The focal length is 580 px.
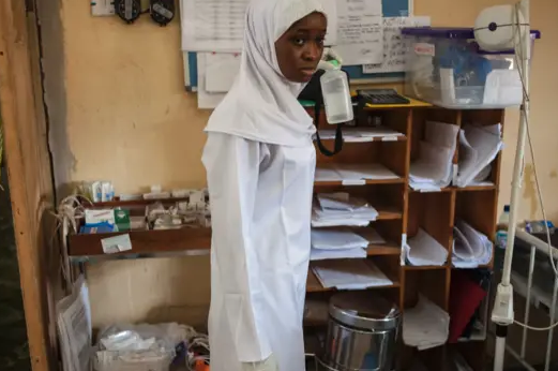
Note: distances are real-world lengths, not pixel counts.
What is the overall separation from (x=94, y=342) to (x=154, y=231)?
74 cm

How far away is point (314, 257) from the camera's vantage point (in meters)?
2.10

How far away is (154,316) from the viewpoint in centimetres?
245

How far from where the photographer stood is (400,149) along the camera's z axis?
2.15 meters

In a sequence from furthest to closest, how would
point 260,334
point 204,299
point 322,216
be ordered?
point 204,299, point 322,216, point 260,334

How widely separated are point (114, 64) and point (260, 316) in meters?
1.19

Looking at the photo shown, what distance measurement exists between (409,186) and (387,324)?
1.66ft

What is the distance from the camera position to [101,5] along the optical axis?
7.06 ft

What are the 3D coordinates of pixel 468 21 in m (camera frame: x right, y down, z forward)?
(0.76, -0.65, 2.35)

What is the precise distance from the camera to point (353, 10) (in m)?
2.28

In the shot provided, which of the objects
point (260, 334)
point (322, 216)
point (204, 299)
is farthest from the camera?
point (204, 299)

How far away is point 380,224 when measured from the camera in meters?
2.38

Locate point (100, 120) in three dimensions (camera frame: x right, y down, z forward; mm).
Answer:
(-700, -253, 2252)

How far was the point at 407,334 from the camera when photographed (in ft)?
7.26

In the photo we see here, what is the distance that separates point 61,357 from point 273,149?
1.14 meters

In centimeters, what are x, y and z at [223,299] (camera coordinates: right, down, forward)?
(-15, 31, 156)

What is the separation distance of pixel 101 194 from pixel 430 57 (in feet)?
4.40

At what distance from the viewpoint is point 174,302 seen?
2.46 metres

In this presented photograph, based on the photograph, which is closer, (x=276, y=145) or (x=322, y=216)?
(x=276, y=145)

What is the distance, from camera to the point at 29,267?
1.83 metres

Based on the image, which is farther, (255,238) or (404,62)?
(404,62)

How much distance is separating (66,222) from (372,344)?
1165 mm

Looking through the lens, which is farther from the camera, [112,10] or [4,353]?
[4,353]
